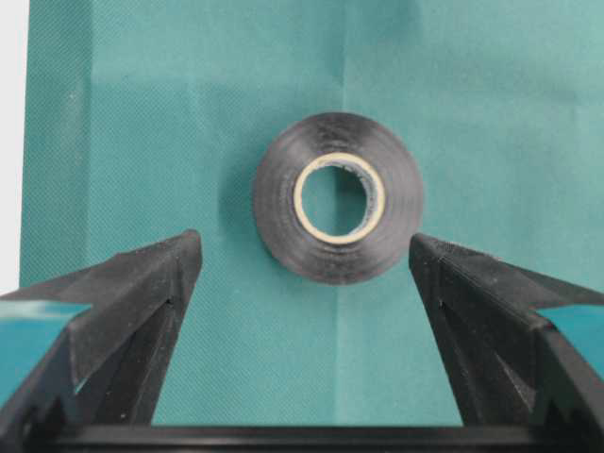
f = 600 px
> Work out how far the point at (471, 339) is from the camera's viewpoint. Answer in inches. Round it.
5 in
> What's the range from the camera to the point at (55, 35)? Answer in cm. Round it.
25 cm
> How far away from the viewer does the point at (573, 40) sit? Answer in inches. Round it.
11 in
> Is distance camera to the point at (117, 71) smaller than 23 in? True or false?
True
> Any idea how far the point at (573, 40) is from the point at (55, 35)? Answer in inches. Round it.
9 in
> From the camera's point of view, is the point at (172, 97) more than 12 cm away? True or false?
True
